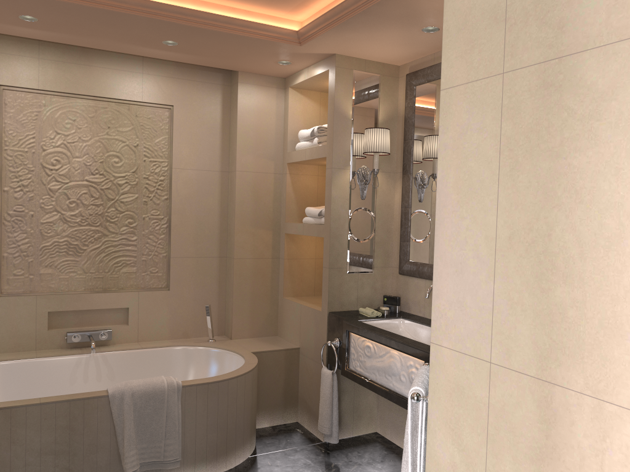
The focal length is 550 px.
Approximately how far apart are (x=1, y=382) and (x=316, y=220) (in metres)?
2.18

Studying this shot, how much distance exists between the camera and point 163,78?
3841 millimetres

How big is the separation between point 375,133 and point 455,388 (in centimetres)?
230

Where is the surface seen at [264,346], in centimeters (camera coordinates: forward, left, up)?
(383, 35, -78)

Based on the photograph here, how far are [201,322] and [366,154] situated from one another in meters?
1.74

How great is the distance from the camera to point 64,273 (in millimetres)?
3627

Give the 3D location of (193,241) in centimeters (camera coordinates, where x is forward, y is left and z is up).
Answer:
(400, 89, -4)

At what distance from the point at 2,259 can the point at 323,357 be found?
2139 mm

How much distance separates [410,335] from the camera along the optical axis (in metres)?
3.30

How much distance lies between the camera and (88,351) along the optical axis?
356 cm

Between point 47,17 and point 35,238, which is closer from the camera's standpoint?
point 47,17

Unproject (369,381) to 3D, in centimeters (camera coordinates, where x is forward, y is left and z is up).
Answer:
(301, -30, -80)

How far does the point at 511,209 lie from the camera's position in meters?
1.16

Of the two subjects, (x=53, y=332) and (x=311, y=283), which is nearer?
(x=53, y=332)

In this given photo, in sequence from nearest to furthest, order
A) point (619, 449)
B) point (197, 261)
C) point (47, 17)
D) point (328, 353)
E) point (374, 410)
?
point (619, 449) < point (47, 17) < point (328, 353) < point (374, 410) < point (197, 261)

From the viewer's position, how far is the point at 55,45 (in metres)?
3.51

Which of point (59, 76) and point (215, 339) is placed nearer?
point (59, 76)

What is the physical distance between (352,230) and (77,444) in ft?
6.47

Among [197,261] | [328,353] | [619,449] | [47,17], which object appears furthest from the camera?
[197,261]

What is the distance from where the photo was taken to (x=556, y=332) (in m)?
1.06

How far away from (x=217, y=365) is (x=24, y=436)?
1368 millimetres

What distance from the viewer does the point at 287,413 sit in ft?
12.6

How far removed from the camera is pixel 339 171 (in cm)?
349
